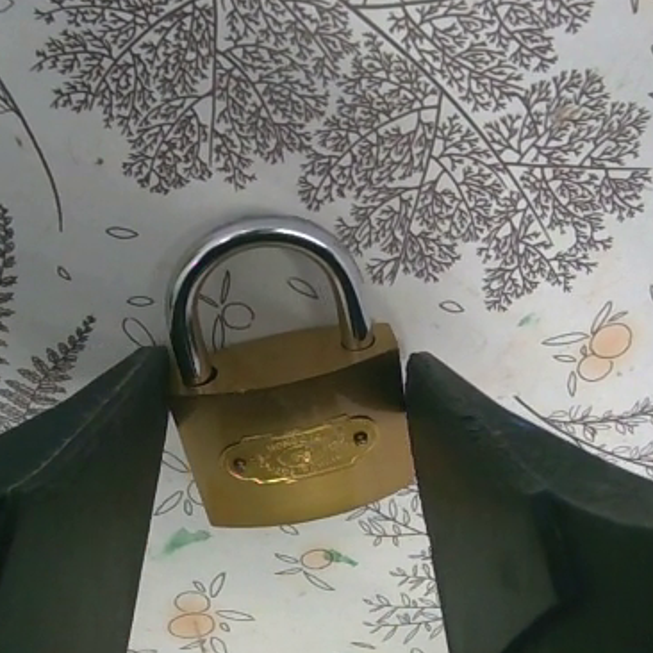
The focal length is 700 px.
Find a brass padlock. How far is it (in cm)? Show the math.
Location: (291, 420)
Endpoints: (172, 382), (399, 356)
Size in pixels = √((399 - 172)² + (382 - 356)²) = 228 px
Physical size ≈ 4.7 cm
Depth = focal length × physical size / size in pixels = 700 × 4.7 / 228 = 14.4 cm
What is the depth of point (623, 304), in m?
0.16
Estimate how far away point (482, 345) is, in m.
0.16
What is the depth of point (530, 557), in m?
0.07
